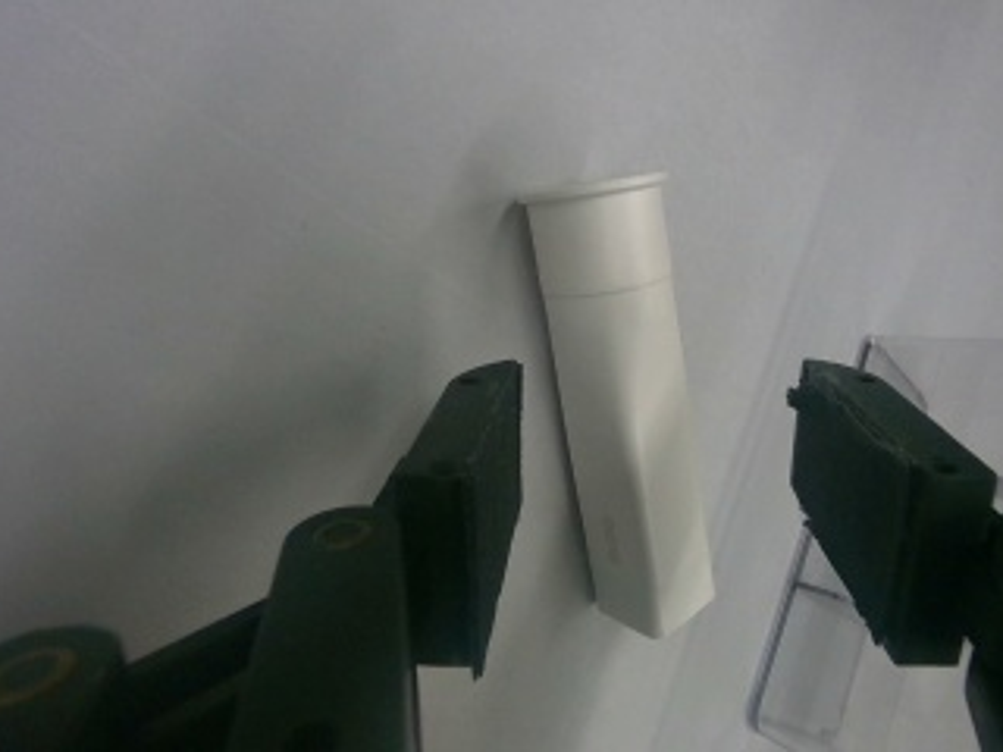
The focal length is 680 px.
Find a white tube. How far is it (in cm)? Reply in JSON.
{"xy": [619, 390], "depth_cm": 12.1}
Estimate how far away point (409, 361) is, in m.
0.115
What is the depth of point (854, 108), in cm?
20.3
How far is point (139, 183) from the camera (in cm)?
8.8
